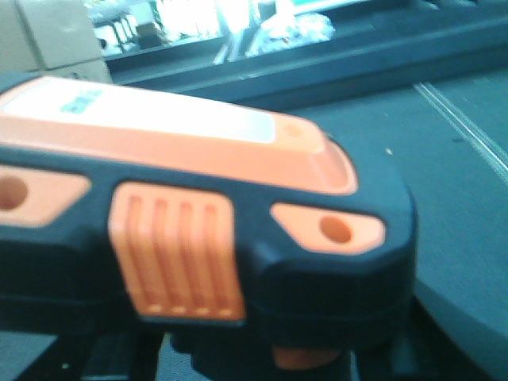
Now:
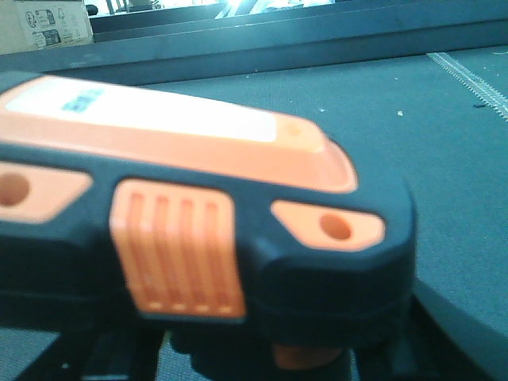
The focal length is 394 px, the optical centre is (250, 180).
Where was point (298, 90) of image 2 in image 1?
hidden
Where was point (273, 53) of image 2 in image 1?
[274, 97]
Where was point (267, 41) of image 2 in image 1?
[268, 87]
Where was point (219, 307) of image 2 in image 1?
moved
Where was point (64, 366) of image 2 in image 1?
on the gripper
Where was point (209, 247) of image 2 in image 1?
moved
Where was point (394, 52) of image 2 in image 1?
[384, 87]
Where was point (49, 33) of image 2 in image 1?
hidden
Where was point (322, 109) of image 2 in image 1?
hidden
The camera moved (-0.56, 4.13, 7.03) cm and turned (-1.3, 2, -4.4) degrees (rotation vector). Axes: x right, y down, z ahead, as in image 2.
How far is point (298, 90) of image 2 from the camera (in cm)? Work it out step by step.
Match in image 1: hidden, so can't triangulate
Estimated depth ≈ 56.2 cm
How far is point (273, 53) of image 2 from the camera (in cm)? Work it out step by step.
Match in image 1: (274, 97)
Lens distortion: small
Corrected for the turn = (274, 97) rotated by (1.3, -2, 4.4) degrees = (267, 89)
Disparity in y = 89 − 53 = 36 px
Pixels from centre = 89 − 180 = -91 px
Depth = (focal length × move down − pixels from centre × move ahead) / disparity = (394 × 4.13 − (-91) × 7.03) / 36 = (1627.22 − (-639.73)) / 36 = 2266.95 / 36 = 63.0 cm
